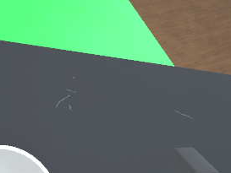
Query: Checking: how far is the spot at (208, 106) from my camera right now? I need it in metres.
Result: 0.429 m
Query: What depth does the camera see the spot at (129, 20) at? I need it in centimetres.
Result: 44.1 cm
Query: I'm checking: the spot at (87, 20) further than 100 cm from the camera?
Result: No
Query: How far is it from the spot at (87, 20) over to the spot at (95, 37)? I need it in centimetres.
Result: 2.4 cm
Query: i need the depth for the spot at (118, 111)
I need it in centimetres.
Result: 36.7 cm
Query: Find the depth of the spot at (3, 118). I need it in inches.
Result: 12.0 in
